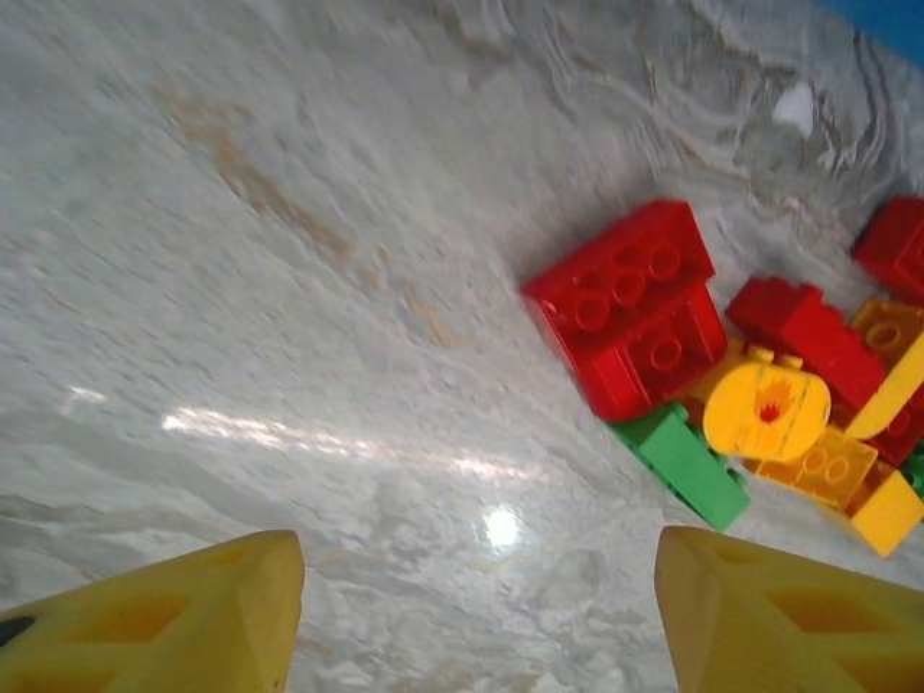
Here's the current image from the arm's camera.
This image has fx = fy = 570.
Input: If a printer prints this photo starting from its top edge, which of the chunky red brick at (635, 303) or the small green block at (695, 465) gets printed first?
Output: The chunky red brick.
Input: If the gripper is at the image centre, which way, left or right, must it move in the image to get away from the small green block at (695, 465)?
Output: Left.
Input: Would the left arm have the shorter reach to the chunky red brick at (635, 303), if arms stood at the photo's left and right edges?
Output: No.
